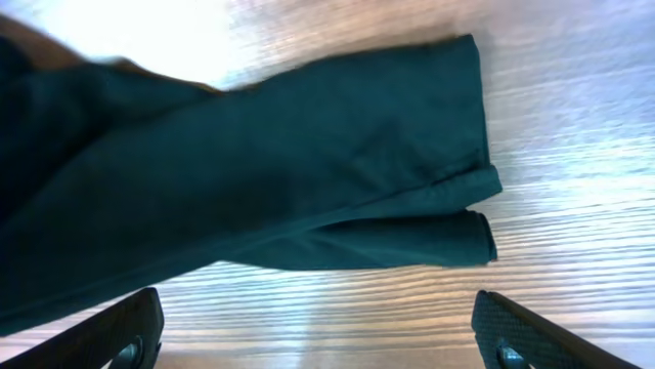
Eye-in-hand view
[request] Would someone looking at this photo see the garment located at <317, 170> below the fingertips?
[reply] no
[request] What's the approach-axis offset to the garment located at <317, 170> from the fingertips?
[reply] about 14.5 cm
